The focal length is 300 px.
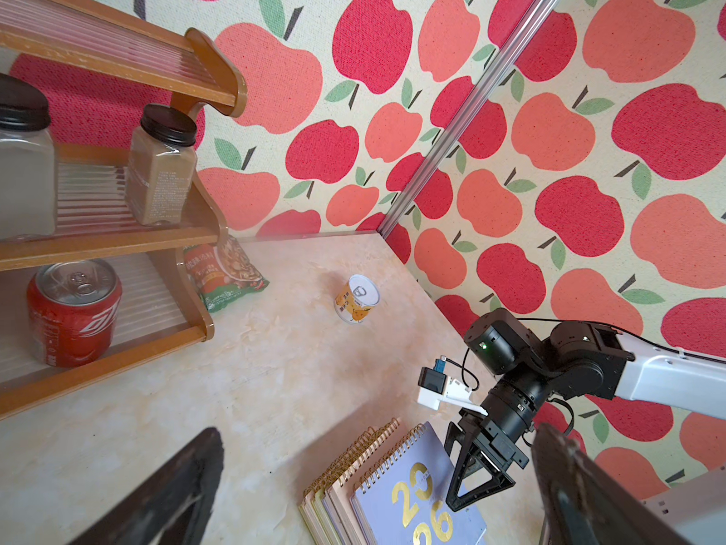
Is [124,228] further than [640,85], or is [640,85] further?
[640,85]

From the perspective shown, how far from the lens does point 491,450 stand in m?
0.34

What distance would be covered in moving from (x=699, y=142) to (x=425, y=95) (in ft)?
1.73

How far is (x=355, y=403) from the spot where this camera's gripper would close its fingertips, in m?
0.44

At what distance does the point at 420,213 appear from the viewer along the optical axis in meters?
0.94

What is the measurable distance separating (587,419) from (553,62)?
2.583 ft

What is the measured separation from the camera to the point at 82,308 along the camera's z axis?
0.28 m

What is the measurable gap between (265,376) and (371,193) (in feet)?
1.78

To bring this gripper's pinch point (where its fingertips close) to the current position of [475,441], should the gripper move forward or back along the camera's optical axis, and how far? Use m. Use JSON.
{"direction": "forward", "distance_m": 0.248}

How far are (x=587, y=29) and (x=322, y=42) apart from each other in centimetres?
58.6

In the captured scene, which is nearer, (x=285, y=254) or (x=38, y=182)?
(x=38, y=182)

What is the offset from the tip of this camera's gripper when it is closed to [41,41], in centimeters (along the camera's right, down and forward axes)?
(-20.6, -18.6, 10.1)

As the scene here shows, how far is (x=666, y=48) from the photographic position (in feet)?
1.82

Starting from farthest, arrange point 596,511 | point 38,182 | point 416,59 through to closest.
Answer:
point 416,59
point 38,182
point 596,511

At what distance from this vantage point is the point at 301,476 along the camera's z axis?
1.289 ft

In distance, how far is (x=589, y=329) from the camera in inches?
14.42

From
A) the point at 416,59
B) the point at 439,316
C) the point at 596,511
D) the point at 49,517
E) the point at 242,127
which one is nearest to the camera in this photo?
the point at 596,511

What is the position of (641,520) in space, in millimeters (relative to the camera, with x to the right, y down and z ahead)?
(55, 46, 59)

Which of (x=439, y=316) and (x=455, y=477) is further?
(x=439, y=316)

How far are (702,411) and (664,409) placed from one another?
446 mm

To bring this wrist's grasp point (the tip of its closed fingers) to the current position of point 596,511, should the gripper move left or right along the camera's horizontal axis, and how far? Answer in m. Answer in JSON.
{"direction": "right", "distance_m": 0.049}

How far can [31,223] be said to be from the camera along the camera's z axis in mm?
245

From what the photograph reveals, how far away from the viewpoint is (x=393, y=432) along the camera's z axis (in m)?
0.42

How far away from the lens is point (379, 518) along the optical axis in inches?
13.25

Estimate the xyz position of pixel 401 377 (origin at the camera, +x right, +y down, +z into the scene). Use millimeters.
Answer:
(76, 192, 600)

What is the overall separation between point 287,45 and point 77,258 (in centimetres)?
36.9

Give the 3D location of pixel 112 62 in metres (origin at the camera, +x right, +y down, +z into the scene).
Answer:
(-0.179, -0.141, 0.222)
